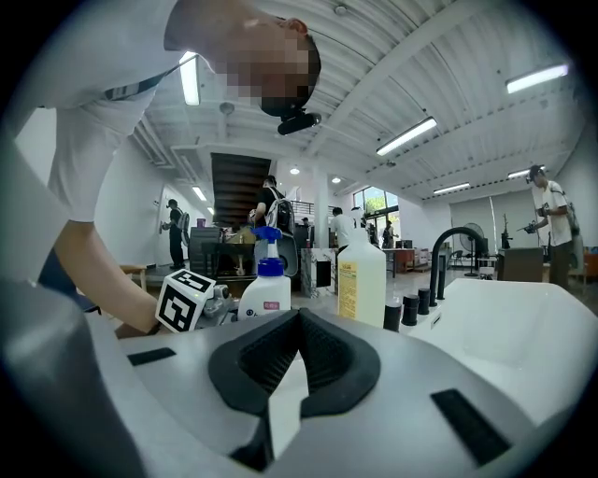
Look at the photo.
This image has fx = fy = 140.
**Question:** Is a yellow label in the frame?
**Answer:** yep

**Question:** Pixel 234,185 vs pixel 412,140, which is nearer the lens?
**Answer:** pixel 412,140

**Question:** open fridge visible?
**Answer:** nope

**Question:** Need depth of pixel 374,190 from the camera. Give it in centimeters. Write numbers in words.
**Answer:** five hundred forty-six centimetres

